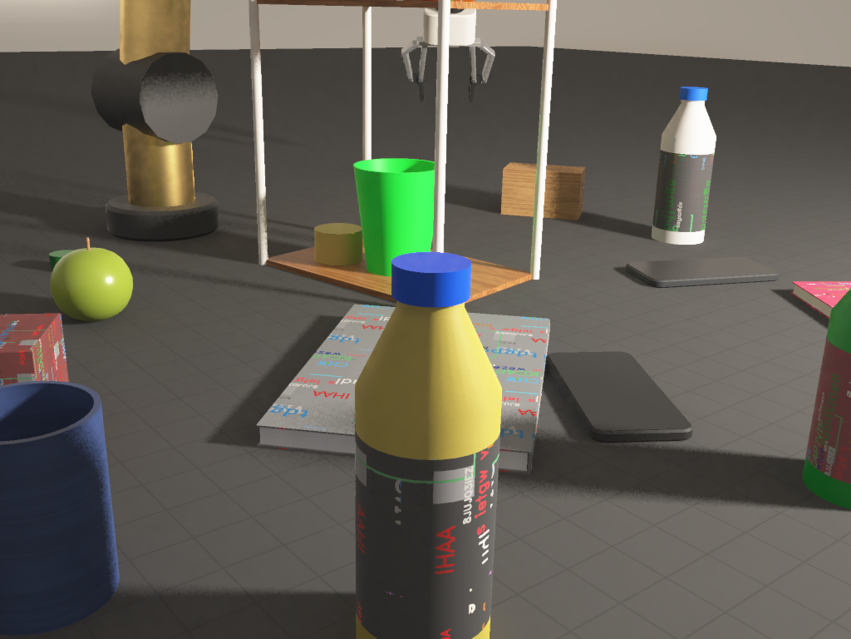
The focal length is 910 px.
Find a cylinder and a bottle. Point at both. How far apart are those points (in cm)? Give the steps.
Cylinder: at (338, 244), depth: about 92.4 cm
Bottle: at (426, 462), depth: about 33.6 cm
Offset in the image plane: about 15.7 cm
Depth offset = 92.4 - 33.6 = 58.8 cm
Straight-line distance = sqrt(offset in the image plane^2 + depth offset^2) = sqrt(15.7^2 + 58.8^2) = 60.9 cm
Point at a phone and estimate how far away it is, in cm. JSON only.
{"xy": [617, 398], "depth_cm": 62.1}
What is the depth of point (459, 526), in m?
0.348
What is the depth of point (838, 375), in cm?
49.3
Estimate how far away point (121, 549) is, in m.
0.452
